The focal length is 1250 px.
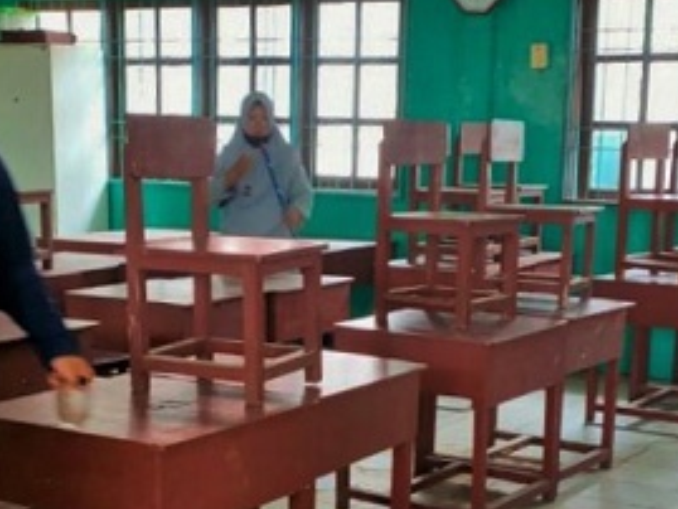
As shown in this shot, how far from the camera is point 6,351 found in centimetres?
359

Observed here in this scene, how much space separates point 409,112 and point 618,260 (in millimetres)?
1980

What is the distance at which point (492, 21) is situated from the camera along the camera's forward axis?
23.3ft

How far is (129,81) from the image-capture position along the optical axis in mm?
8362

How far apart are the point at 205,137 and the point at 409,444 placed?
109cm

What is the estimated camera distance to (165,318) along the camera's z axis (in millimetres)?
4276

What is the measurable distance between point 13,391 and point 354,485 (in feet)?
5.20

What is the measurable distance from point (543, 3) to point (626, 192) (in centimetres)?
162

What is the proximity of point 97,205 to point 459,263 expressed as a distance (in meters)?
4.79

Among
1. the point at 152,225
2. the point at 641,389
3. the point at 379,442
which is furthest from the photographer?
the point at 152,225

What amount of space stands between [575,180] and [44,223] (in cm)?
315

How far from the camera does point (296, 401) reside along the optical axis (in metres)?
2.99

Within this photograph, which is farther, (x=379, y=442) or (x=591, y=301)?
(x=591, y=301)

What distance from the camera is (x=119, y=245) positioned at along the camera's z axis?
19.1 ft

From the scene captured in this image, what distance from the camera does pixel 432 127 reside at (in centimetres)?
497

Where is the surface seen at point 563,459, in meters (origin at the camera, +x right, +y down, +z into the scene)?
(0.92, 0.85, 5.14)

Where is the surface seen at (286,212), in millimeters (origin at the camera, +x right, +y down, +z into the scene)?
(-254, -195, 5971)

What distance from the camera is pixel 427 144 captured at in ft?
16.2

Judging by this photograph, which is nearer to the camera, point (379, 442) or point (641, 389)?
point (379, 442)

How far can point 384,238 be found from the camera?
4.52m

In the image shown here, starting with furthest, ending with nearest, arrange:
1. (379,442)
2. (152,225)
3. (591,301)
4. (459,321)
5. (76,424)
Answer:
1. (152,225)
2. (591,301)
3. (459,321)
4. (379,442)
5. (76,424)

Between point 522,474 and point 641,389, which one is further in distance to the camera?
point 641,389

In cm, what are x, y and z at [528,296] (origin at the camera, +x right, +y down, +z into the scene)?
(76, 17, 510)
